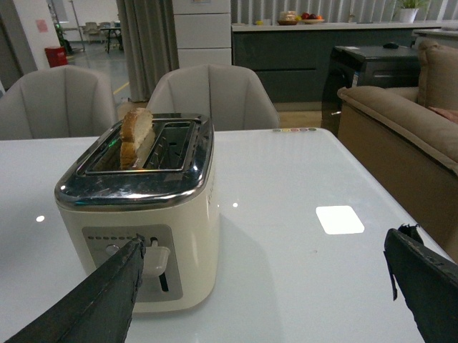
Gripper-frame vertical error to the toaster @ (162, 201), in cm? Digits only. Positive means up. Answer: -7.7
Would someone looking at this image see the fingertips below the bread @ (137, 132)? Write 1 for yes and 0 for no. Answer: 1
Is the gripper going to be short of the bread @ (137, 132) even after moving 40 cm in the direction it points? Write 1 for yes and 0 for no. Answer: 0
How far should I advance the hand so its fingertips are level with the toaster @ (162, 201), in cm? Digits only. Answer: 13.0
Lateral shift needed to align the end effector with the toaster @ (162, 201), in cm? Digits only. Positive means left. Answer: +6.8
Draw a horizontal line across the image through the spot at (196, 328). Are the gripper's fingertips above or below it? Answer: above
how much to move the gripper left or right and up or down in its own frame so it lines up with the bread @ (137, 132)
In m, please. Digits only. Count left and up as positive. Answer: +0.119, -0.057
